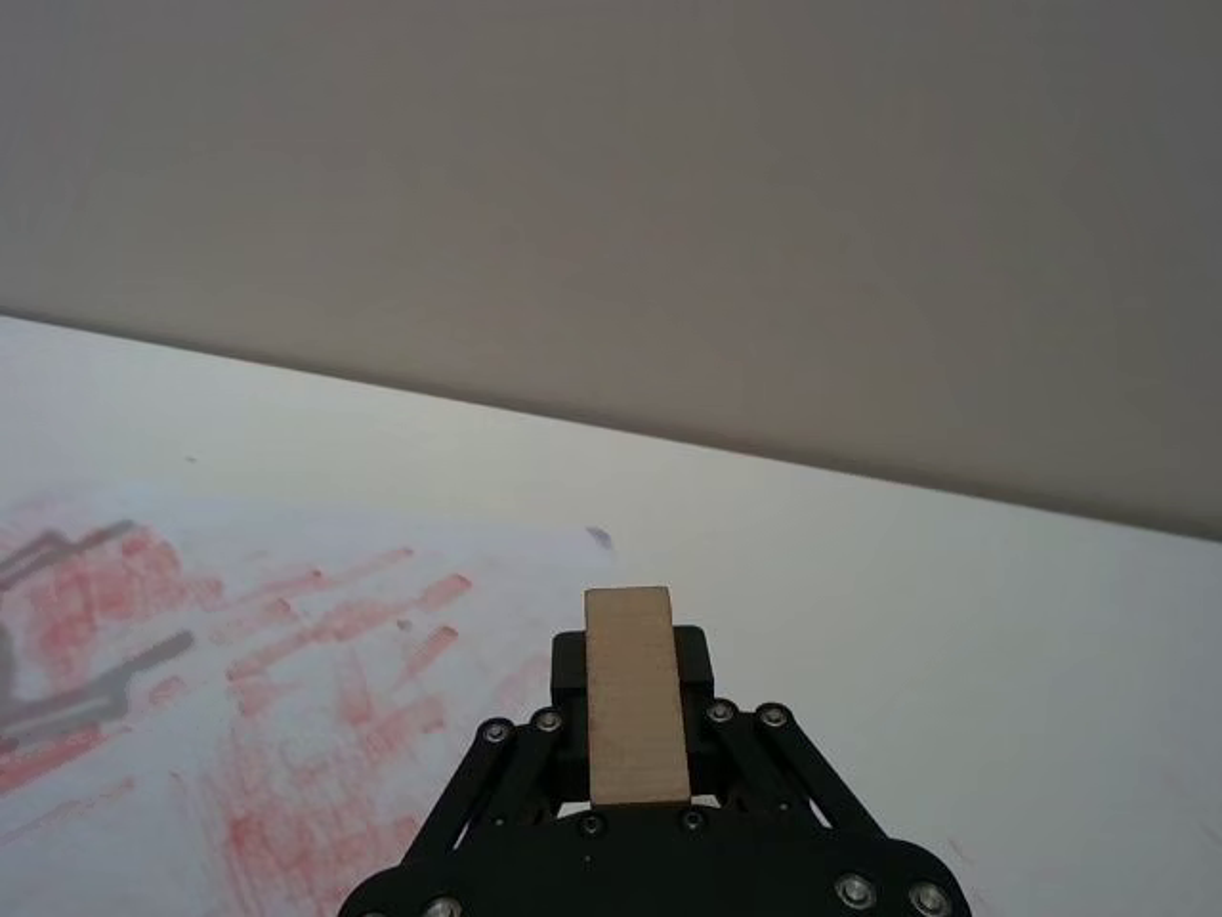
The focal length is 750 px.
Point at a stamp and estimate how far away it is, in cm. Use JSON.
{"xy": [634, 713], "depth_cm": 14.5}
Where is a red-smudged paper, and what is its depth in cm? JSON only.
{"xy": [251, 652], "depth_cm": 28.9}
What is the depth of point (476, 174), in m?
0.335
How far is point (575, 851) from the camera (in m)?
0.107
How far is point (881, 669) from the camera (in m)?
0.276
